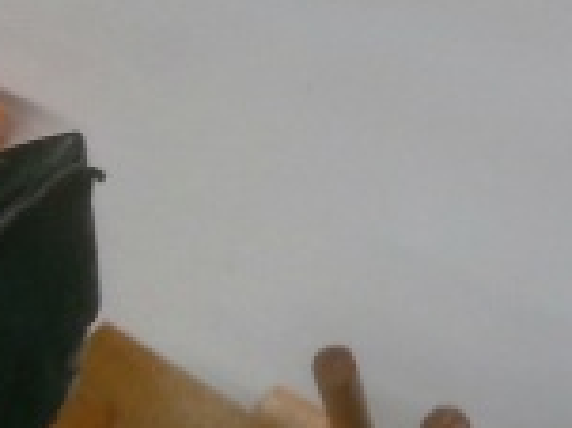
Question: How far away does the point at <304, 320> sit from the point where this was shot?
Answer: Around 0.282m

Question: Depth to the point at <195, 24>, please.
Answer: Around 0.430m

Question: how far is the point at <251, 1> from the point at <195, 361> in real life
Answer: Around 0.221m

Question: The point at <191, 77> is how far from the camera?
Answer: Around 0.397m

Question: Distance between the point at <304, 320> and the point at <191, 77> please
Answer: Around 0.162m

